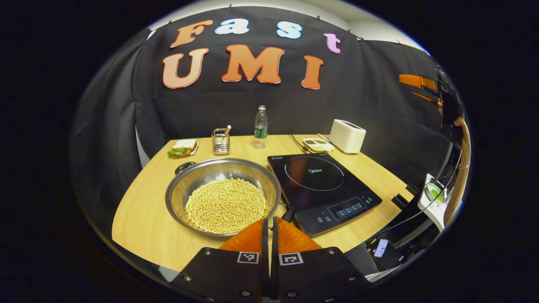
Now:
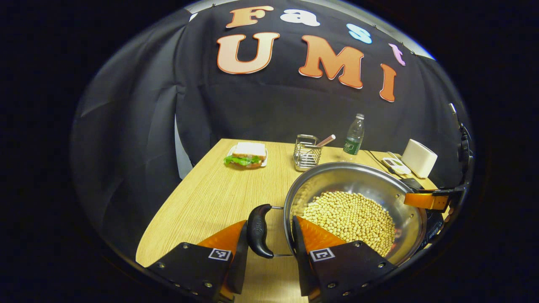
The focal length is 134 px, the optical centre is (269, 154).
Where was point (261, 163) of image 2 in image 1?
[190, 152]
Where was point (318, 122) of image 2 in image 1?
[242, 117]
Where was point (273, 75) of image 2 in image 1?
[203, 85]
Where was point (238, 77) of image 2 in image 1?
[178, 90]
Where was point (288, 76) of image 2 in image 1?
[214, 84]
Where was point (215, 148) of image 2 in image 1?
[164, 148]
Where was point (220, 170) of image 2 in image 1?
[164, 161]
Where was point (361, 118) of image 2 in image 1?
[263, 108]
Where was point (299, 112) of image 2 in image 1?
[225, 111]
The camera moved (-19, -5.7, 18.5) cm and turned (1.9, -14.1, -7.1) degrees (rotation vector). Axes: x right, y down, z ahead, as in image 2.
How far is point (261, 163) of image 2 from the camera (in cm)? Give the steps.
Same point in image 1: (190, 152)
Lens distortion: too large to triangulate
Depth by eye ≈ 41.9 cm
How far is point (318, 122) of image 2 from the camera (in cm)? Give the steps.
Same point in image 1: (242, 117)
Lens distortion: too large to triangulate
Depth by eye ≈ 65.7 cm
